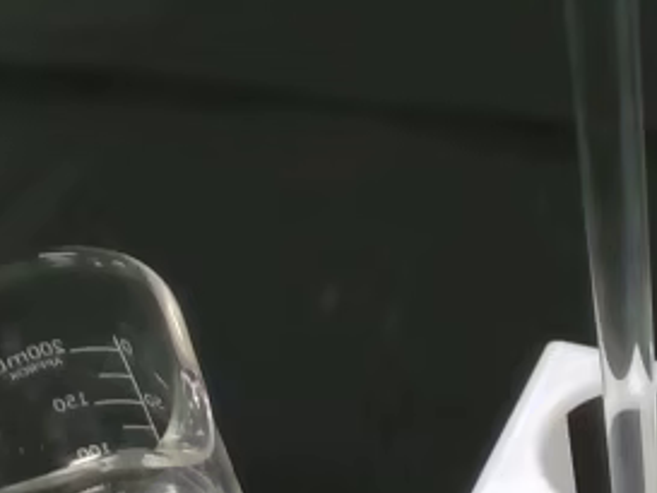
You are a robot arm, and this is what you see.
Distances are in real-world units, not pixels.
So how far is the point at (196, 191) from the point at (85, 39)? About 11.1 cm
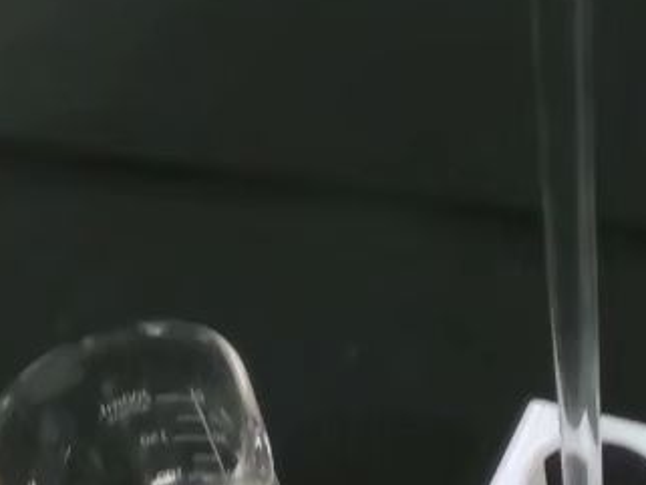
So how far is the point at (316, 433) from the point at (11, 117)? About 27.6 cm
